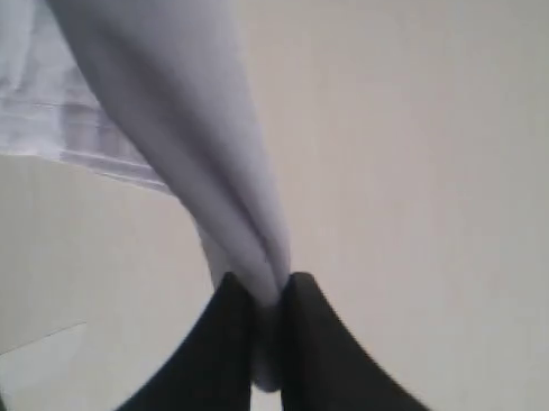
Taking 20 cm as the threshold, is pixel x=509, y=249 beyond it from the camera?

yes

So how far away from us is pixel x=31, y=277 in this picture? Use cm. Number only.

26.4

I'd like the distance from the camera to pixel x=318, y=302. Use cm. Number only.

10.3

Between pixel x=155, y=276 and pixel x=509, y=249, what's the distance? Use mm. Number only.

247

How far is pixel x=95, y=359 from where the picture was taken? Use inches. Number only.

11.2

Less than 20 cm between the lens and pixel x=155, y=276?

no

